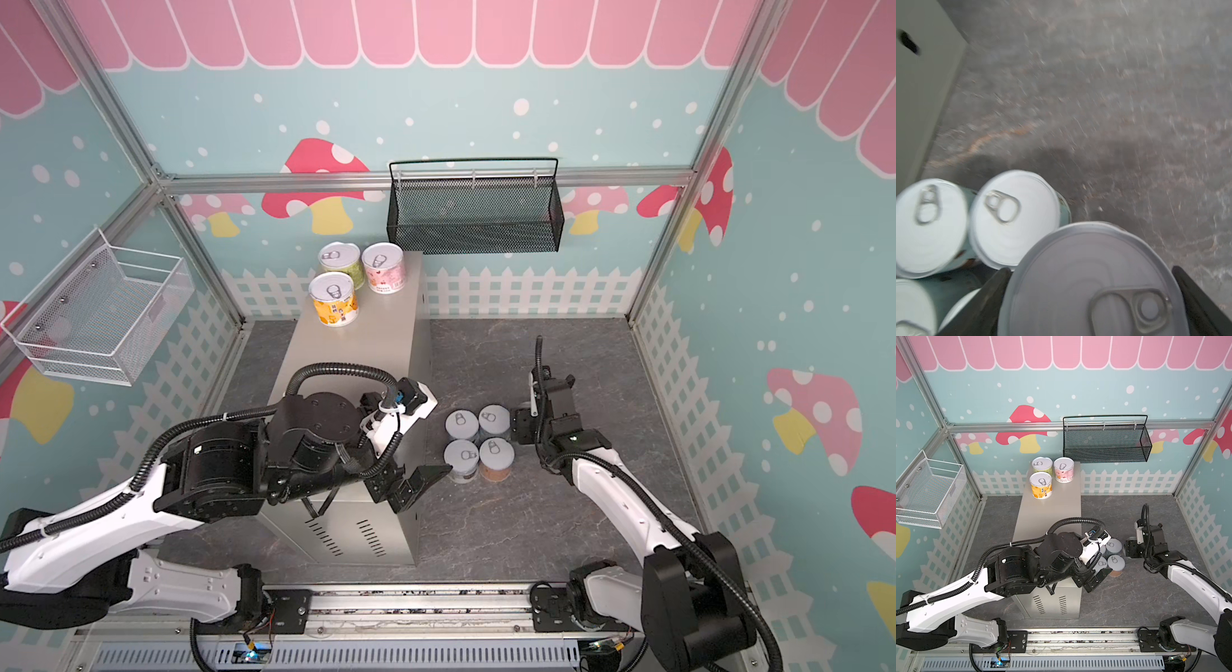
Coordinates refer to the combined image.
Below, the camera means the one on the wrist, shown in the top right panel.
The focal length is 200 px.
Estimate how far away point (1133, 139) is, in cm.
24.4
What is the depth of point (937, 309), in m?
0.149
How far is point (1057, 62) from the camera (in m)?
0.286
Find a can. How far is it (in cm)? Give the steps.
Position in the image: (1087, 306)
Edge pixels: (1006, 287), (1179, 287)
Apparent span = 1179 - 1006 = 173 px
Real span: about 7.1 cm
Depth = focal length * real span / apparent span = 200 * 7.1 / 173 = 8.2 cm
